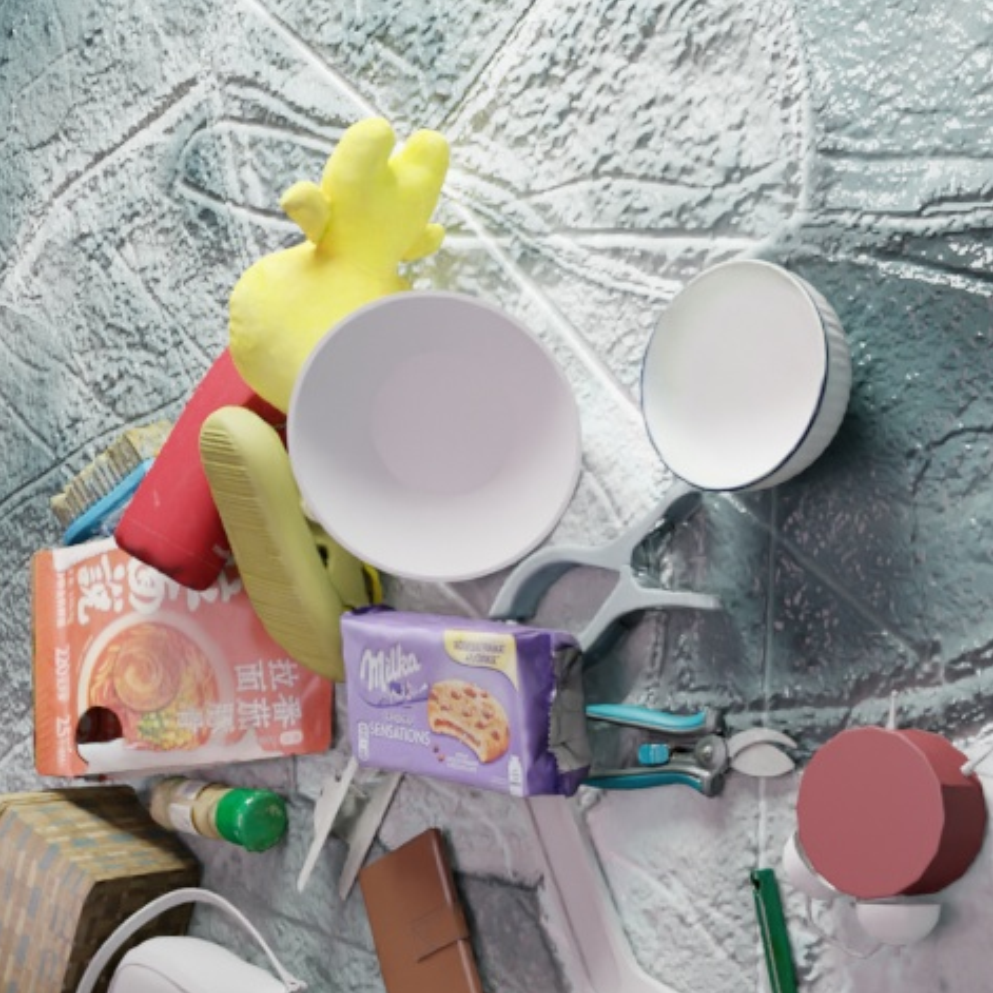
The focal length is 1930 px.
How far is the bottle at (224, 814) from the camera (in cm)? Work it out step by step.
Endpoints: (143, 799), (287, 821)
Actual span: about 9.9 cm
Span in pixels = sqrt((287 - 143)^2 + (821 - 799)^2) = 146 px
Distance = focal length * actual span / span in pixels = 1930 * 9.9 / 146 = 130.9 cm
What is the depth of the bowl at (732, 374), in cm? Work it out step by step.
Endpoints: (746, 258), (746, 491)
Actual span: about 12.0 cm
Span in pixels = 491 - 258 = 233 px
Distance = focal length * actual span / span in pixels = 1930 * 12.0 / 233 = 99.4 cm
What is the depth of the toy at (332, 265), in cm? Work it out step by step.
Endpoints: (444, 137), (231, 358)
Actual span: about 18.7 cm
Span in pixels = sqrt((444 - 231)^2 + (358 - 137)^2) = 307 px
Distance = focal length * actual span / span in pixels = 1930 * 18.7 / 307 = 117.6 cm
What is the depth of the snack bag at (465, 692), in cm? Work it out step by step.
Endpoints: (342, 697), (586, 724)
Actual span: about 14.3 cm
Span in pixels = sqrt((586 - 342)^2 + (724 - 697)^2) = 245 px
Distance = focal length * actual span / span in pixels = 1930 * 14.3 / 245 = 112.6 cm
